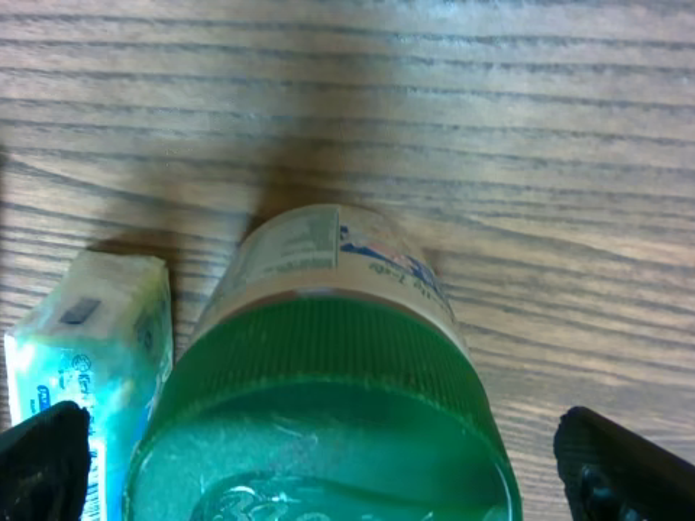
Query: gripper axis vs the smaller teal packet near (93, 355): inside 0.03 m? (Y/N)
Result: N
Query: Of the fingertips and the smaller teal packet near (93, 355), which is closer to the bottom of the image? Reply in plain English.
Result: The fingertips are nearer the bottom of the image than the smaller teal packet near (93, 355).
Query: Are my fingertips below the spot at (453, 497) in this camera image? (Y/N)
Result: N.
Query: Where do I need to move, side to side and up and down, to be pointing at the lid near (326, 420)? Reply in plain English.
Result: Slide 0.001 m left and 0.022 m up.
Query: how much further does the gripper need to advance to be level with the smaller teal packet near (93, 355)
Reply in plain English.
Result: Close to 0.015 m.
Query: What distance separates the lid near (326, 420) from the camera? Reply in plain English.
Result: 0.068 m.
